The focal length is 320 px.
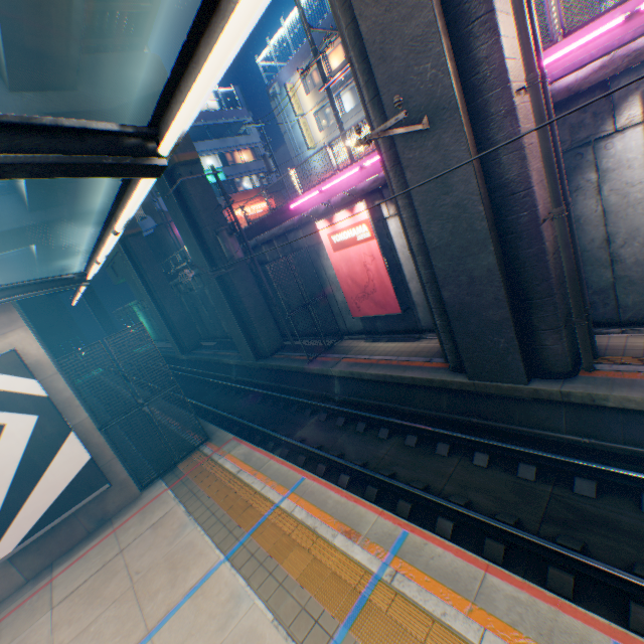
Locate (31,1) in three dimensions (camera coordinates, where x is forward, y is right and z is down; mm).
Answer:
(8805, -7938, -8763)

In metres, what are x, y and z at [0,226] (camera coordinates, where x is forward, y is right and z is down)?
(20.92, -20.89, -6.18)

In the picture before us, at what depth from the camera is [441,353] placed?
1109 centimetres

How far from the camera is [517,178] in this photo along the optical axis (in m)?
6.57

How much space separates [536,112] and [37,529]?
14541mm

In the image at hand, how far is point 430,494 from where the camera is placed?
7.23 metres

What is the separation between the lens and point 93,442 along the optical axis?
946cm

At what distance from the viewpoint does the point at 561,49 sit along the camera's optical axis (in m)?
7.13

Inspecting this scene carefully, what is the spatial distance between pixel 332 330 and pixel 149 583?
1202cm

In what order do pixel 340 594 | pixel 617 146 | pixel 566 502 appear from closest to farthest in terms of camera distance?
pixel 340 594
pixel 566 502
pixel 617 146

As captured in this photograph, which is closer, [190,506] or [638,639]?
[638,639]

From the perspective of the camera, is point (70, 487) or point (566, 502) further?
point (70, 487)

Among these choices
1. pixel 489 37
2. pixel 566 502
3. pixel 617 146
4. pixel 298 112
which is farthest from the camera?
pixel 298 112

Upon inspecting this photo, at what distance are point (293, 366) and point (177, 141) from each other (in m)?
13.4

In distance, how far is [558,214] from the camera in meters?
6.65

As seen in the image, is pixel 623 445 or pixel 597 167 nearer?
pixel 623 445

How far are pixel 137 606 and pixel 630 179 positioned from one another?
45.0 ft

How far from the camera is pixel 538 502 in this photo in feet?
21.4

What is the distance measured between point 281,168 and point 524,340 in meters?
46.5

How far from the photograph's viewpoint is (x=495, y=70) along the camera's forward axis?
605 cm

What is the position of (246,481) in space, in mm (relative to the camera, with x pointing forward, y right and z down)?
(8789, -2074, 4353)

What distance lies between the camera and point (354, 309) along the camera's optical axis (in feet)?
46.0

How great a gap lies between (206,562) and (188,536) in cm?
118
